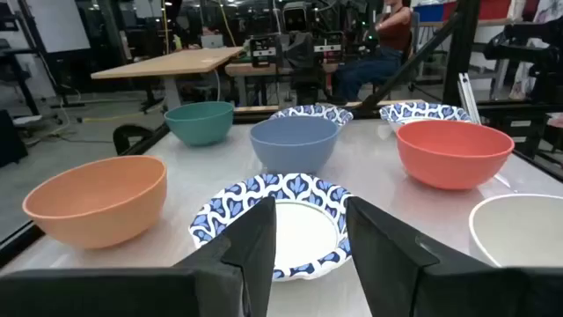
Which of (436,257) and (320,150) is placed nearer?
(436,257)

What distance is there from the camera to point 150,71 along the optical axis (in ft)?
5.664

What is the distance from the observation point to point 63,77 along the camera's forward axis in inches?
144.08

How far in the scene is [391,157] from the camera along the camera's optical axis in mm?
531

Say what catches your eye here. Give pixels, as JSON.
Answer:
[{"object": "desk", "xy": [167, 65]}]

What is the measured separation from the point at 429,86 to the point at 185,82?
327.0 centimetres

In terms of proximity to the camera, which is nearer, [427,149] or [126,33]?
[427,149]

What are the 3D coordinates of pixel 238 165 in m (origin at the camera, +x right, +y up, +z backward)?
(-0.086, -0.006, -0.541)

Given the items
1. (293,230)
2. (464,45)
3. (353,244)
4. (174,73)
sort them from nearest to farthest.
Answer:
1. (353,244)
2. (293,230)
3. (464,45)
4. (174,73)

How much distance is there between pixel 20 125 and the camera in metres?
3.053

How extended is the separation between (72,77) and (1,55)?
0.757m

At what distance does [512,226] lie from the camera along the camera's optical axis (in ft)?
0.924

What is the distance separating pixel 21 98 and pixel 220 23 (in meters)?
2.662

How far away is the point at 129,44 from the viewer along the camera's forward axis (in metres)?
3.375

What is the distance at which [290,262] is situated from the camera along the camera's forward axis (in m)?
0.298

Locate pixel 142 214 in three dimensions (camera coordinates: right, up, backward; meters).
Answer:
(-0.161, -0.060, -0.321)

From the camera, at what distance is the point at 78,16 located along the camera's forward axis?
3725mm

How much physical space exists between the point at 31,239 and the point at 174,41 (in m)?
3.515
